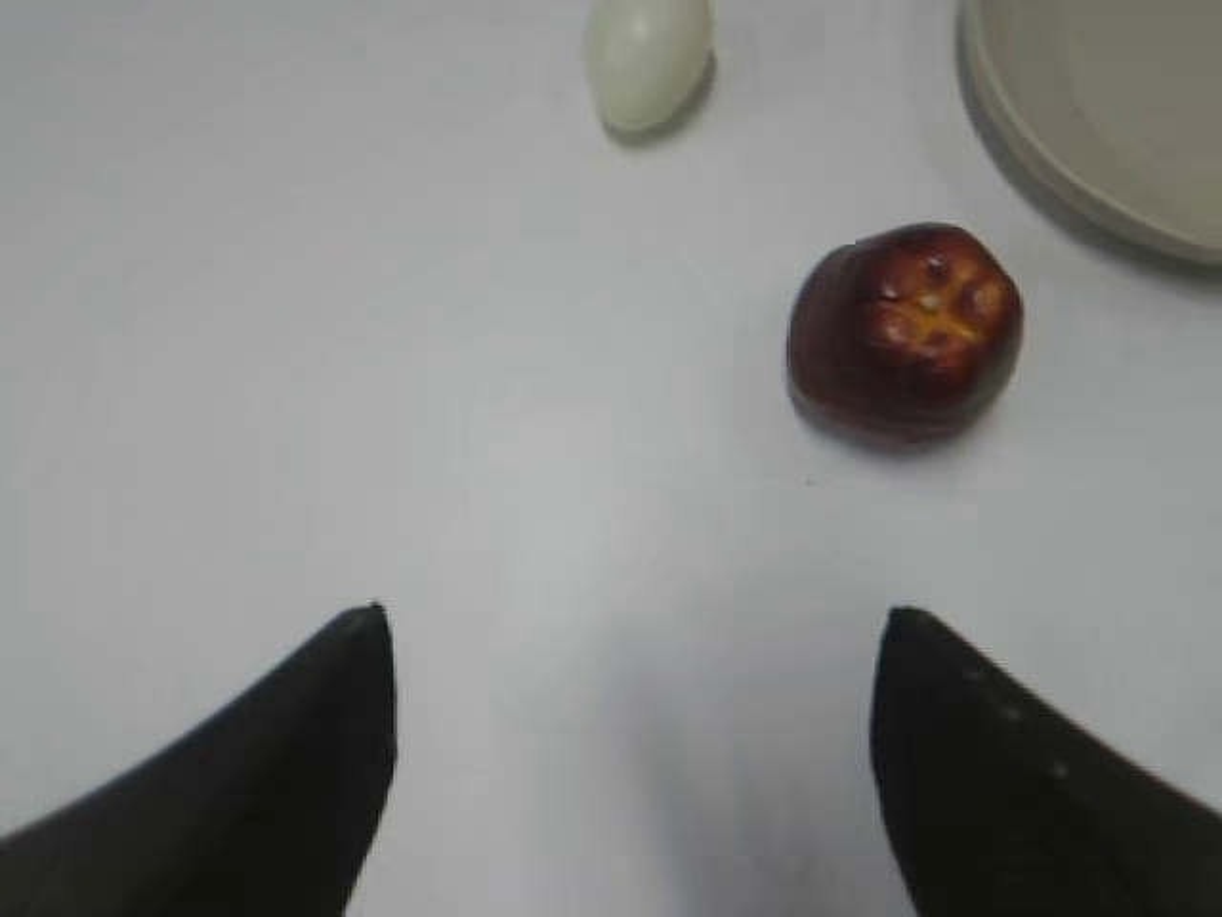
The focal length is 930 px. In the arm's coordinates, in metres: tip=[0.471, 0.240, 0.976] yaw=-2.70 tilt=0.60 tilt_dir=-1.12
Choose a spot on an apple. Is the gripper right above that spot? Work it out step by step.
Apple: at (907, 335)
Where the gripper would land: (629, 670)
Error right in the image ≈ 0.078 m
Error up in the image ≈ 0.093 m
Image right, in the arm's axes = (cos(yaw), sin(yaw)) = (cos(-2.70), sin(-2.70)) = (-0.904, -0.427)
Image up, in the arm's axes = (-sin(yaw), cos(yaw)) = (0.427, -0.904)
Move = error right · image right + error up · image up = 0.078 · (-0.904, -0.427) + 0.093 · (0.427, -0.904) = (-0.031, -0.117) m
Target = tip + move = (0.471, 0.240) + (-0.031, -0.117) = (0.440, 0.123) m
Length of the move = √((-0.031)² + (-0.117)²) = 0.121 m
Lined up (within 0.02 m)? 0.121 ≥ 0.02, so no
